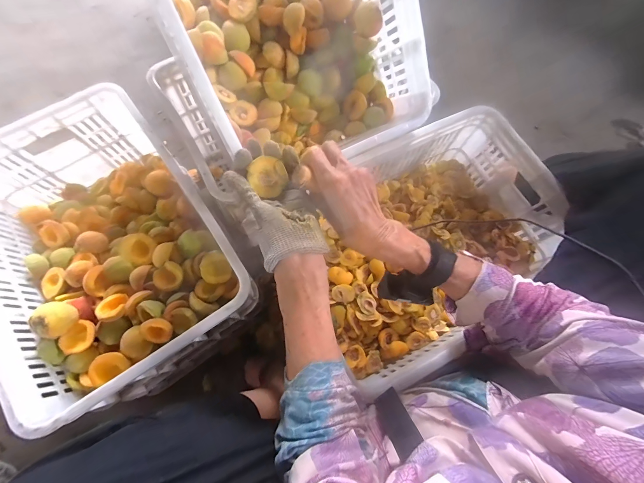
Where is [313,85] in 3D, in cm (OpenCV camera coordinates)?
(-1.6, -28.7, 52.0)

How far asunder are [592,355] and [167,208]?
2.228 ft

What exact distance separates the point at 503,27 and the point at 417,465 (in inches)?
41.61

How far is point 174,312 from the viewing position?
1.560ft

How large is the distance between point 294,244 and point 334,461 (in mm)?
210

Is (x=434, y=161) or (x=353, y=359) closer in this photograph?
(x=353, y=359)

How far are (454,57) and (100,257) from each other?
1168 millimetres

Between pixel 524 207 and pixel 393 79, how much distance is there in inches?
14.34

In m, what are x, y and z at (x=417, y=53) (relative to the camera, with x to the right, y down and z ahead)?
(0.158, -0.311, 0.466)

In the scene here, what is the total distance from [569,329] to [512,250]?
0.333 meters

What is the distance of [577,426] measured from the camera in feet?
0.662

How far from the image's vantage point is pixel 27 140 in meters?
0.529

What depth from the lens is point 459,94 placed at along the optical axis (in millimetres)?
1014

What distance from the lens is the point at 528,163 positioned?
0.519m

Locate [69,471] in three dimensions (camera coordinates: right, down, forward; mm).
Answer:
(-238, 217, 267)

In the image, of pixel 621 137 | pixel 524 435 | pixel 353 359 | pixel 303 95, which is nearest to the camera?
pixel 524 435

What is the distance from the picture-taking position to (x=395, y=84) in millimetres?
526

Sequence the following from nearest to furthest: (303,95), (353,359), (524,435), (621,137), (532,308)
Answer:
(524,435) → (532,308) → (353,359) → (303,95) → (621,137)

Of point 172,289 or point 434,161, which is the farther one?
point 434,161

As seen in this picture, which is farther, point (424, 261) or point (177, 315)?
point (177, 315)

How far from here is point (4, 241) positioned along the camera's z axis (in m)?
0.512

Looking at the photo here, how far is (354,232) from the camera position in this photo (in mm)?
323

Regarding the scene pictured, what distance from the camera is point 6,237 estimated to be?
1.711 feet
